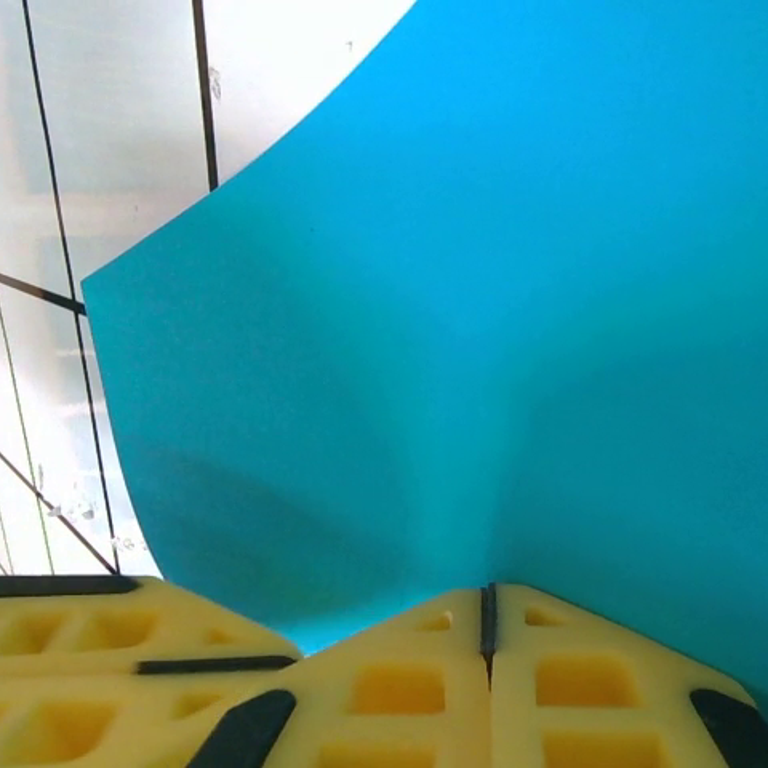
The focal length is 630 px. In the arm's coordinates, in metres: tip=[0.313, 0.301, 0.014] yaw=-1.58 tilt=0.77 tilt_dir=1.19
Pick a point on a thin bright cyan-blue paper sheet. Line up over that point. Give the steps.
Thin bright cyan-blue paper sheet: pixel (596, 311)
Where the gripper would land: (499, 618)
Error right in the picture ≈ 0.017 m
Error up in the picture ≈ 0.046 m
Picture right, in the arm's axes = (cos(yaw), sin(yaw)) = (cos(-1.58), sin(-1.58)) = (-0.009, -1.000)
Picture up, in the arm's axes = (-sin(yaw), cos(yaw)) = (1.000, -0.009)
Move = error right × picture right + error up × picture up = 0.017 × (-0.009, -1.000) + 0.046 × (1.000, -0.009) = (0.046, -0.017) m
Target = tip + move = (0.313, 0.301) + (0.046, -0.017) = (0.359, 0.284) m
Length of the move = √(0.046² + (-0.017)²) = 0.049 m
Already lined up (within 0.02 m)? 0.049 ≥ 0.02, so no
